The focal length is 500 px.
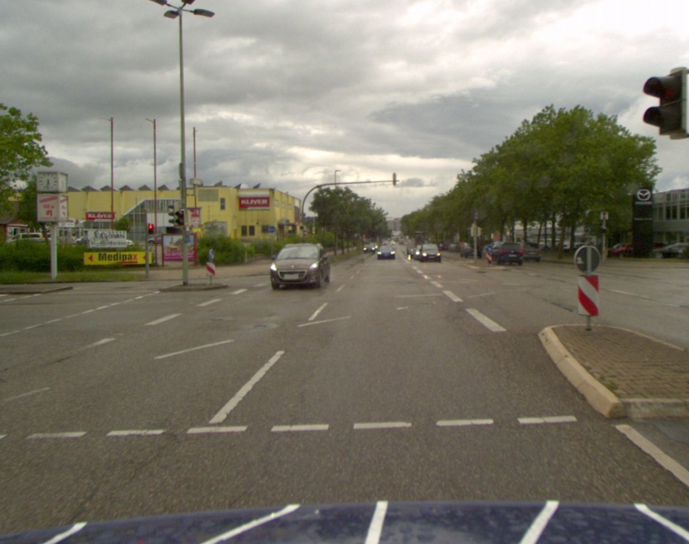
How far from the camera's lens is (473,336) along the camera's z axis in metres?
8.52

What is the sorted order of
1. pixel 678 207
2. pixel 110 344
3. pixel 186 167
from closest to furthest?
pixel 110 344, pixel 186 167, pixel 678 207

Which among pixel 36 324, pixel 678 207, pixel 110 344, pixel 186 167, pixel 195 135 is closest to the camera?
pixel 110 344

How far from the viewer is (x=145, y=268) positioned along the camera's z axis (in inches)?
1216

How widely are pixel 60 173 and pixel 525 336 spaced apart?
24.8m

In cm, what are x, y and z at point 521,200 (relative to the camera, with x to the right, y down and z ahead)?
(1501, -595, 4075)

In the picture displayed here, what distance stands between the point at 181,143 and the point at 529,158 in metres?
32.0

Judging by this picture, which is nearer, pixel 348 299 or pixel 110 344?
pixel 110 344

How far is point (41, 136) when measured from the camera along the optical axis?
2668cm

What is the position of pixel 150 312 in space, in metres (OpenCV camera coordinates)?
(-5.00, 1.03, 13.81)

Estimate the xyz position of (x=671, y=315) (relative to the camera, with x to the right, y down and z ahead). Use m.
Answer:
(7.04, 0.92, 10.27)

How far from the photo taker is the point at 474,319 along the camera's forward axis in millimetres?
10304

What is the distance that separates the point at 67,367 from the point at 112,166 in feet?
84.8

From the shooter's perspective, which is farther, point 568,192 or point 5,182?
point 568,192

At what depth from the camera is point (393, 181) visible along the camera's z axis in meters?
35.2

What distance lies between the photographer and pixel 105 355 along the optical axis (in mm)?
8670

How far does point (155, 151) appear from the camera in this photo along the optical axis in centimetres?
3106

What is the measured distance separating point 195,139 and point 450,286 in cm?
2233

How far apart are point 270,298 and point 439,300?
5328 mm

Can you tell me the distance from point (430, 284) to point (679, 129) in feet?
49.3

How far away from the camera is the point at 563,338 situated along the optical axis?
746 cm

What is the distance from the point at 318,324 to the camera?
10.8m

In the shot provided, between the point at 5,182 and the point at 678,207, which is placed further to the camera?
the point at 678,207
